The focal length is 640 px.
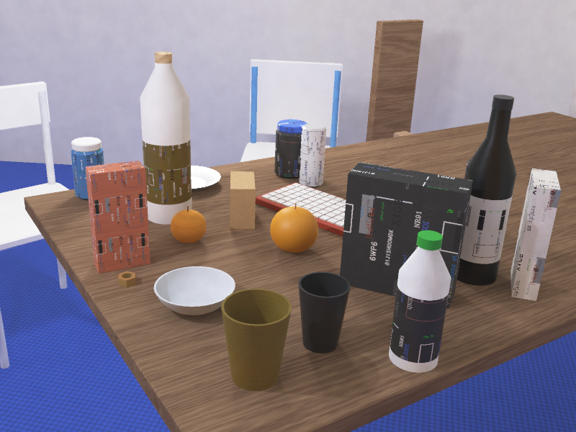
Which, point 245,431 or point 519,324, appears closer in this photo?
point 245,431

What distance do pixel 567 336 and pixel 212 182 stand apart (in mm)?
1735

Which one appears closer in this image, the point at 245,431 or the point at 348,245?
the point at 245,431

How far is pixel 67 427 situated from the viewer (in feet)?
6.32

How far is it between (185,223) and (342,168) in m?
0.55

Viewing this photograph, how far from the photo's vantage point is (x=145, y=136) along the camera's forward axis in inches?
45.85

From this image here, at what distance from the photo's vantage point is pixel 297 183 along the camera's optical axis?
1.40 metres

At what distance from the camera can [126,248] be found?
103.9 cm

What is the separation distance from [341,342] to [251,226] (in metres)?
0.39

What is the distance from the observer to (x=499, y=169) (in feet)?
3.19

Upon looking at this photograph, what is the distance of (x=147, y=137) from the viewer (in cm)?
116.1

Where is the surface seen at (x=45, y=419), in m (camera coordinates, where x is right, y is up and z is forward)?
(-0.737, -0.617, 1.955)

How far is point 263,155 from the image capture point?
2.90 metres

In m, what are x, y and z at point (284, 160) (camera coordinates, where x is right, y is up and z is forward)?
(-0.007, 0.126, 1.451)

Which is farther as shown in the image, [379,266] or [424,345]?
[379,266]

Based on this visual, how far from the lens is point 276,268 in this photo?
3.519ft

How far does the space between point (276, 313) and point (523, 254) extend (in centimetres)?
42.0
